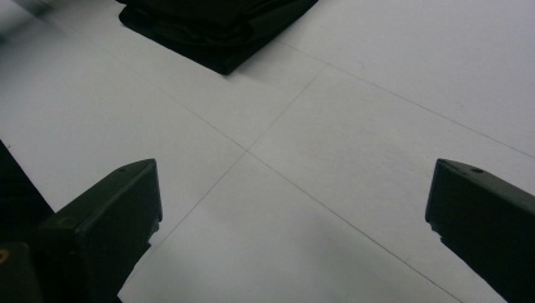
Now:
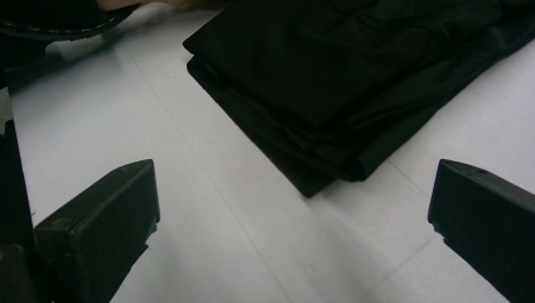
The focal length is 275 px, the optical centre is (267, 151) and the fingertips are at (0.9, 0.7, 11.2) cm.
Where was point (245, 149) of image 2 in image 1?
[178, 61]
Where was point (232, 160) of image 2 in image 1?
[169, 70]
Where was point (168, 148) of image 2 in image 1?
[117, 76]
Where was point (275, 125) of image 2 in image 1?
[196, 37]
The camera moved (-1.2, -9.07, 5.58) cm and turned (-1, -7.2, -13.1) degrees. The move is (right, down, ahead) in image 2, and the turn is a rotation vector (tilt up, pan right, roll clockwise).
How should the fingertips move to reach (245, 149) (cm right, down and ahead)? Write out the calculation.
Same point in image 1: (178, 61)
Lens distortion: small
Without the rotation = (178, 61) rotated by (1, 7.2, 13.1) degrees = (237, 45)
Parallax in y = 45 - 149 = -104 px
Pixels from centre = 45 - 151 = -106 px
Depth = (focal length * move down - pixels from centre * move ahead) / parallax = (275 * (-9.07) - (-106) * 5.58) / (-104) = (-2494.25 - (-591.48)) / (-104) = -1902.77 / (-104) = 18.3 cm
Right of the camera = (x - centre x) * depth / focal length = (245 - 267) * 18.3 / 275 = -1.5 cm
Down from the camera = (y - centre y) * depth / focal length = (149 - 151) * 18.3 / 275 = -0.1 cm
Offset = (right, down, depth) - fingertips = (-1.5, -0.1, 18.3) - (0.9, 0.7, 11.2) = (-2.4, -0.8, 7.1) cm
Would closing now pinch that exact spot? no
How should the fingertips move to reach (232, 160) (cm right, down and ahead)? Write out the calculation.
Same point in image 1: (169, 70)
Lens distortion: small
Without the rotation = (169, 70) rotated by (1, 7.2, 13.1) degrees = (226, 52)
Parallax in y = 52 - 160 = -108 px
Pixels from centre = 52 - 151 = -99 px
Depth = (focal length * move down - pixels from centre * move ahead) / parallax = (275 * (-9.07) - (-99) * 5.58) / (-108) = (-2494.25 - (-552.42)) / (-108) = -1941.83 / (-108) = 18.0 cm
Right of the camera = (x - centre x) * depth / focal length = (232 - 267) * 18.0 / 275 = -2.3 cm
Down from the camera = (y - centre y) * depth / focal length = (160 - 151) * 18.0 / 275 = 0.6 cm
Offset = (right, down, depth) - fingertips = (-2.3, 0.6, 18.0) - (0.9, 0.7, 11.2) = (-3.2, -0.1, 6.8) cm
Would closing now pinch that exact spot? no
